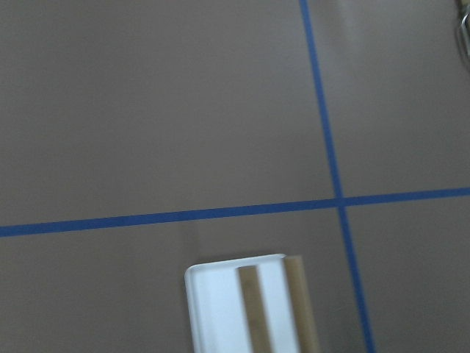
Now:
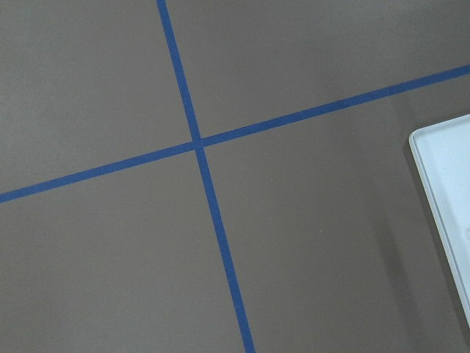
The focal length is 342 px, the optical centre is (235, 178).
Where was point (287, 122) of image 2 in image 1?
[55, 231]
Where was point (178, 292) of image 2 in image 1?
out of view
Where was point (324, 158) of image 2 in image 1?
[88, 281]
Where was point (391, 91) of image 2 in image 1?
[180, 216]
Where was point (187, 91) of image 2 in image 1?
out of view
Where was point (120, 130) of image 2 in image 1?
out of view
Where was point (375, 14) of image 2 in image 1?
[183, 132]
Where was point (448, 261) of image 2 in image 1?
out of view
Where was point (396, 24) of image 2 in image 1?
[201, 147]
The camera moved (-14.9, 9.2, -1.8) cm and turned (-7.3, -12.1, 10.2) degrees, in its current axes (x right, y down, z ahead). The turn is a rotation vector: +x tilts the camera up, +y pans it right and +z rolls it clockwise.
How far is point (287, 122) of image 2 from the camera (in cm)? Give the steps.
Match in image 1: (55, 231)
Lens distortion: small
Without the rotation = (55, 231) rotated by (7.3, 12.1, -10.2) degrees = (148, 207)
Shift in x = 148 - 287 = -139 px
Pixels from centre = 148 - 235 = -87 px
Depth = (focal length * move right - pixels from centre * move ahead) / shift = (342 * (-14.9) - (-87) * (-1.8)) / (-139) = (-5095.8 - 156.6) / (-139) = -5252.4 / (-139) = 37.8 cm
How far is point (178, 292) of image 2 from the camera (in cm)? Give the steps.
Match in image 1: out of view, so can't triangulate
Depth: about 36.6 cm
